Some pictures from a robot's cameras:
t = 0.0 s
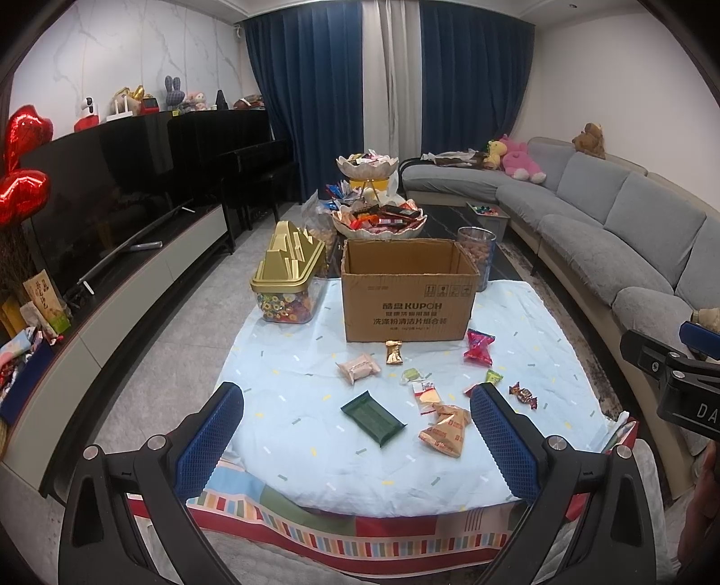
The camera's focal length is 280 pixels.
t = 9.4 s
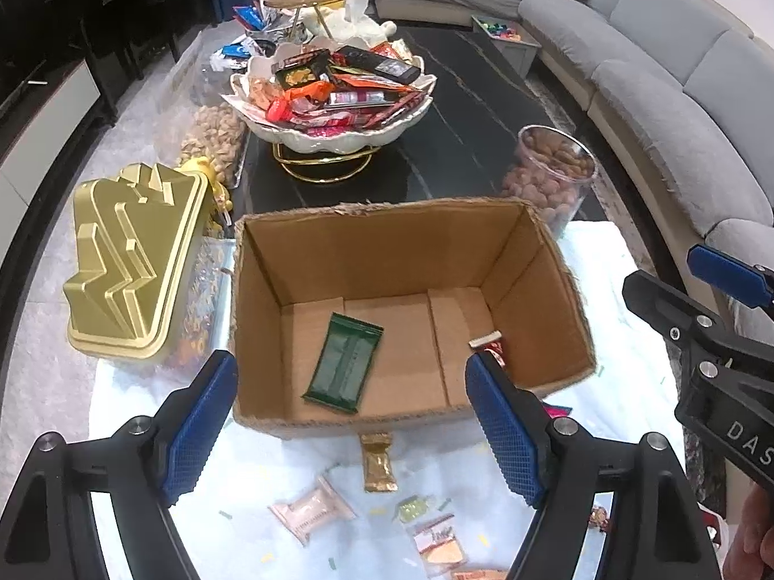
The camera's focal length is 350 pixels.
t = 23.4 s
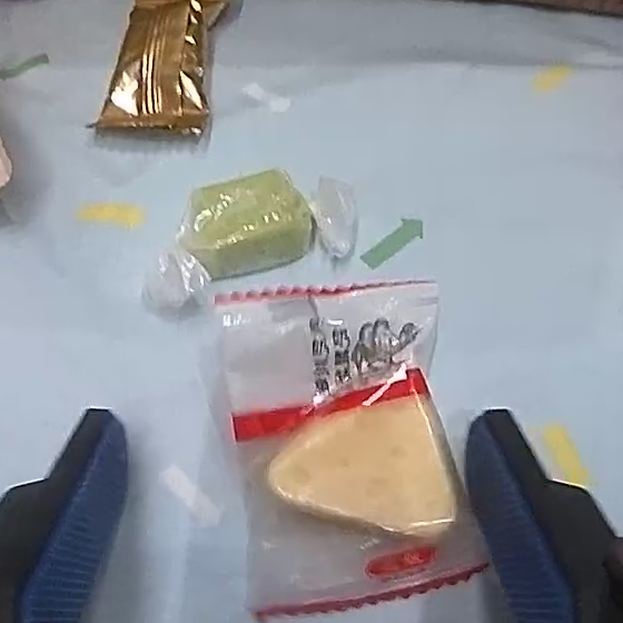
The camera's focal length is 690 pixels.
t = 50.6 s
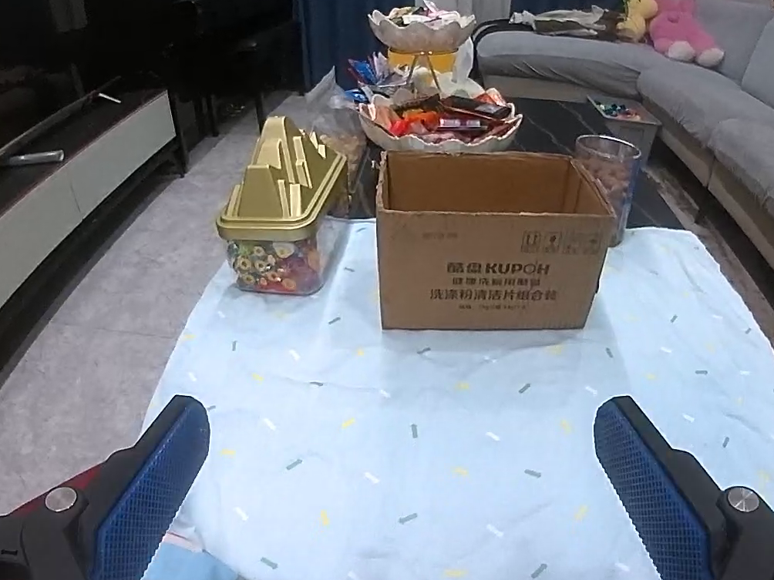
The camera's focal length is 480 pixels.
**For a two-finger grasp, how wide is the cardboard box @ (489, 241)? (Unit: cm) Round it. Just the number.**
23

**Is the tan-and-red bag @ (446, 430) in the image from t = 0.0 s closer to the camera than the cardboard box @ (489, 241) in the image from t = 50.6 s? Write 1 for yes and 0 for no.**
1

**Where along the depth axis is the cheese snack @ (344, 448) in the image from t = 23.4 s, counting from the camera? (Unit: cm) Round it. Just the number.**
12

